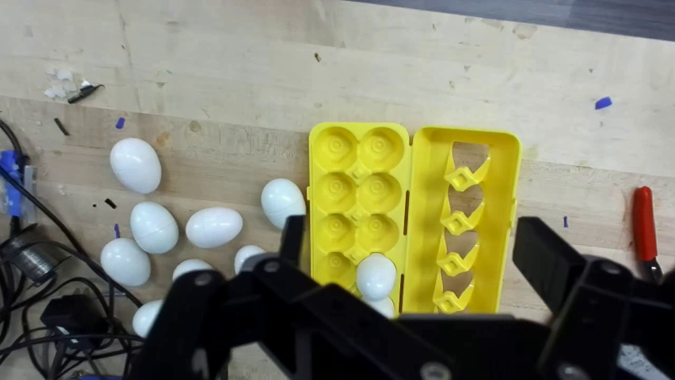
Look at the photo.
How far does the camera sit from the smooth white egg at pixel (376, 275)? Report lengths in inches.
16.4 in
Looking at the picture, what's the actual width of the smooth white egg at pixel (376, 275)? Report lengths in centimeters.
4.3 cm
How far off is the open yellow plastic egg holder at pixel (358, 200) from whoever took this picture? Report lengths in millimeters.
418 mm
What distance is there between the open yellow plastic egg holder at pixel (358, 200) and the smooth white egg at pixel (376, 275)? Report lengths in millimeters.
83 mm
